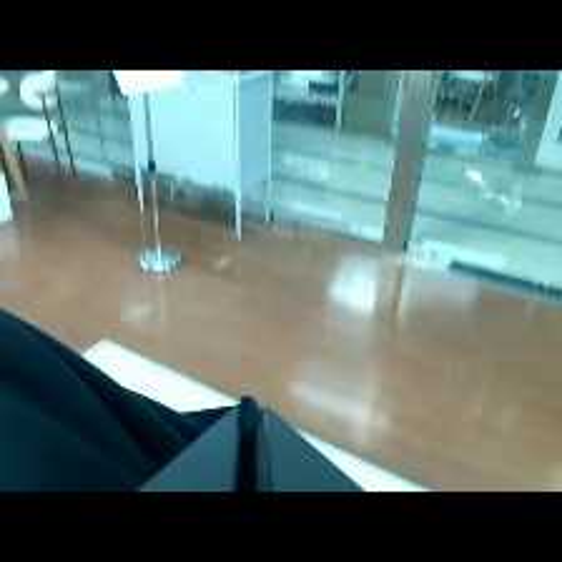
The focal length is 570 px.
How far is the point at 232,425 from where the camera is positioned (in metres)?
0.177

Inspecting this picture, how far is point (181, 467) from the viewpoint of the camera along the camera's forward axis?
5.57 inches

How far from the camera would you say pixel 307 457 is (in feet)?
0.491

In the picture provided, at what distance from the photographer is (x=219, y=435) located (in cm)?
16.5

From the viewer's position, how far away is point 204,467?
5.60 inches
